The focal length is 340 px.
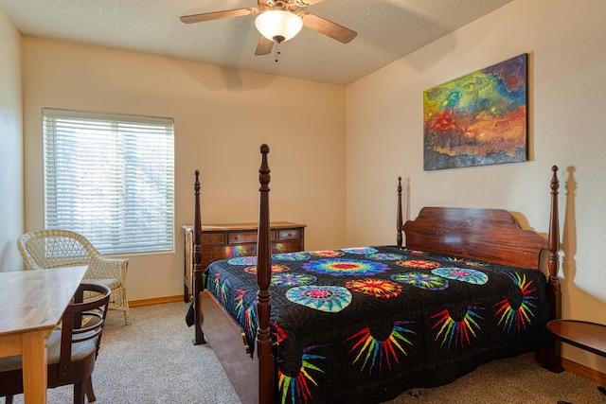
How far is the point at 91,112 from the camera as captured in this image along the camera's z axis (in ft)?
11.7

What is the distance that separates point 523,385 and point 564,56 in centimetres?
226

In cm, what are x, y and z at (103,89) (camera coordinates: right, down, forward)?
(-210, -119, 359)

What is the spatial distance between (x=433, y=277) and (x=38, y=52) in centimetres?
411

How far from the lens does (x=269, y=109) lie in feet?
14.4

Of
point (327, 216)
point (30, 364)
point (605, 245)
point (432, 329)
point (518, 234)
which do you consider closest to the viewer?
point (30, 364)

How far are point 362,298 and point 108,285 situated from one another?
247 cm

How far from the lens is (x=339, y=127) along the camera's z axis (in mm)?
4879

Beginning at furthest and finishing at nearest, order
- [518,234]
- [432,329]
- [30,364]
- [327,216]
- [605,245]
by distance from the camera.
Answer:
[327,216], [518,234], [605,245], [432,329], [30,364]

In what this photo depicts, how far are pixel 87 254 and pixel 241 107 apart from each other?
2.34m

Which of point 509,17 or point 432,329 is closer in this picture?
point 432,329

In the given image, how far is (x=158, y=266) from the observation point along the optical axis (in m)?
3.86

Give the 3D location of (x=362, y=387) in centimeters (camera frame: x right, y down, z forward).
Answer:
(28, 89, 164)

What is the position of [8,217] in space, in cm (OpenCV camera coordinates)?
(-252, 13, 293)

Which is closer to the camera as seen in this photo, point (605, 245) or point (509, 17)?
point (605, 245)

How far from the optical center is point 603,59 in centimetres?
222

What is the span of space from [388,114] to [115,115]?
3.06 m

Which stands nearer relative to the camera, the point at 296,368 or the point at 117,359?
the point at 296,368

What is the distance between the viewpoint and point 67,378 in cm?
150

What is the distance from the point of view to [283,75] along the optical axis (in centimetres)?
443

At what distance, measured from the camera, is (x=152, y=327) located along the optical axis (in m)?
3.14

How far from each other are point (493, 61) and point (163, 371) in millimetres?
3530

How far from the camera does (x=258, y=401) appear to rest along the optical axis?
4.94 ft
